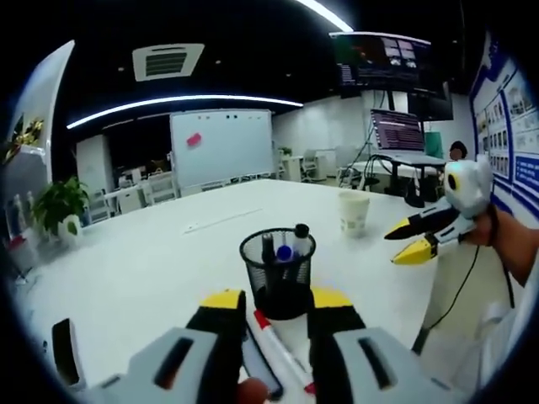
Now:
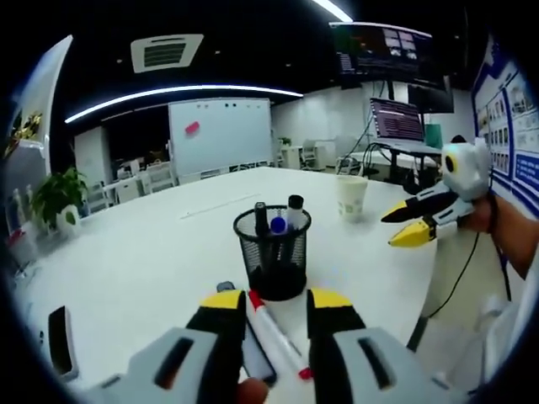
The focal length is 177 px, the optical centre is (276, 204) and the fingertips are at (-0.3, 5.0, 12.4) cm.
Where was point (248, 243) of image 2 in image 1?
[254, 269]
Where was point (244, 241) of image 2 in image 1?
[251, 267]
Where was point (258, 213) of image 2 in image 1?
[265, 242]
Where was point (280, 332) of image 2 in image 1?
[285, 350]
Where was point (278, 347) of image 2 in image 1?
[284, 364]
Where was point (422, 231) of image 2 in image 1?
[424, 249]
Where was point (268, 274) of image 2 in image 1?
[272, 293]
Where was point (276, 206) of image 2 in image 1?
[281, 229]
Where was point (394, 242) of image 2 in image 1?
[397, 261]
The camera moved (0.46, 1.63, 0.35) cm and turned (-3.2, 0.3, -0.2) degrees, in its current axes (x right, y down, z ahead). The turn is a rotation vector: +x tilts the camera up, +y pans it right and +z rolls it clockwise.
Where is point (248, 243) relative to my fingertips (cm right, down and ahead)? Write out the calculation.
In image 1: (254, 269)
Lens distortion: too large to triangulate
Estimated depth ≈ 17.8 cm
Right of the camera = (x - centre x) · depth / focal length = (248 - 276) · 17.8 / 177 = -2.8 cm
Down from the camera = (y - centre y) · depth / focal length = (243 - 204) · 17.8 / 177 = 3.9 cm
From the fingertips = (right, down, depth) - fingertips = (-2.8, 3.9, 17.8) - (-0.3, 5.0, 12.4) = (-2.5, -1.1, 5.4) cm
Would the fingertips close on that exact spot? no
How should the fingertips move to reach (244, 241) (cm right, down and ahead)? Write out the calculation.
In image 1: (251, 267)
Lens distortion: too large to triangulate
Estimated depth ≈ 18.1 cm
Right of the camera = (x - centre x) · depth / focal length = (244 - 276) · 18.1 / 177 = -3.3 cm
Down from the camera = (y - centre y) · depth / focal length = (241 - 204) · 18.1 / 177 = 3.8 cm
From the fingertips = (right, down, depth) - fingertips = (-3.3, 3.8, 18.1) - (-0.3, 5.0, 12.4) = (-3.0, -1.2, 5.7) cm
Would the fingertips close on that exact spot? no
